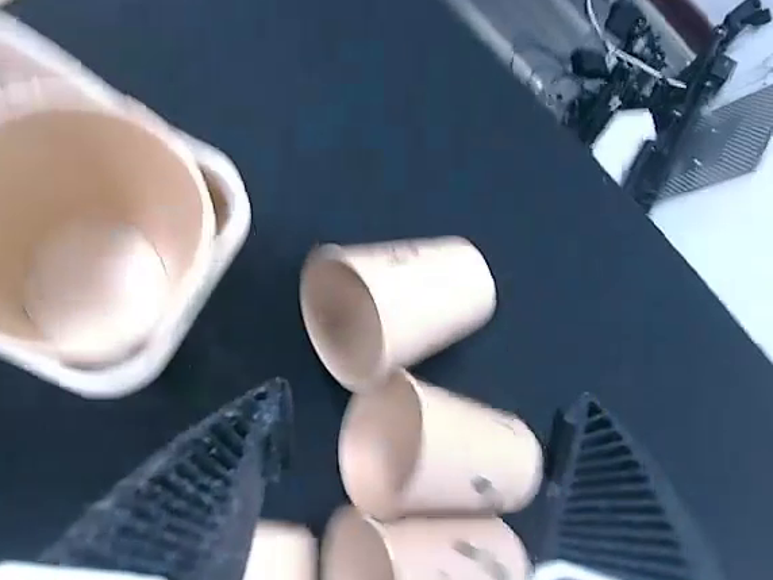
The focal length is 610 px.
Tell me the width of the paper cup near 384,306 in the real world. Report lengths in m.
0.068 metres.

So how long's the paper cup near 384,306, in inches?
4.3 inches.

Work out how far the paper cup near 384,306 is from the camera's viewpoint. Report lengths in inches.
11.9 inches.

